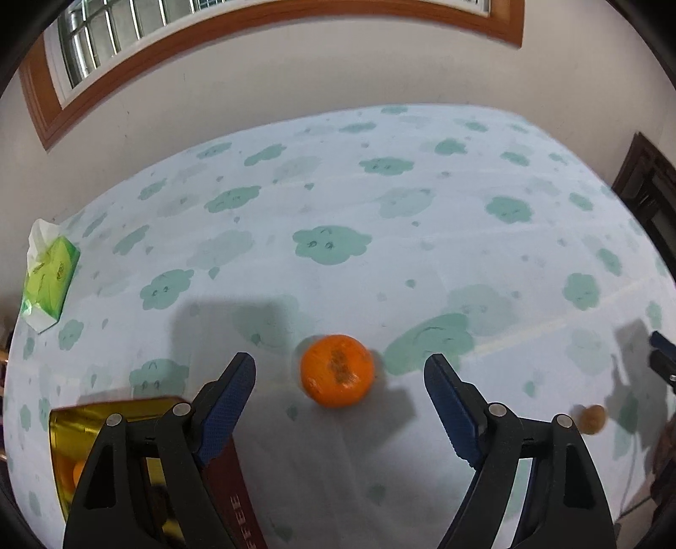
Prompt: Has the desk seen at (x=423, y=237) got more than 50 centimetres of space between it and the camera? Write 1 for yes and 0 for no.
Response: 0

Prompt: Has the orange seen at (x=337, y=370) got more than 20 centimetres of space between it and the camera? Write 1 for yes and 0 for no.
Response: 0

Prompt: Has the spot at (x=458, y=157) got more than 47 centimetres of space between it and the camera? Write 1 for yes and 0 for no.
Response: 0

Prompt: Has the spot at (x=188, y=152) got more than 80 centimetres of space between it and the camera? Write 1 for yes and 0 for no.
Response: 0

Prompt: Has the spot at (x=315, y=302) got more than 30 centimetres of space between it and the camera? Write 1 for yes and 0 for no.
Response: 0

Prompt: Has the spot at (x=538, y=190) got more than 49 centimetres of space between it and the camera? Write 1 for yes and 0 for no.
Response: 0

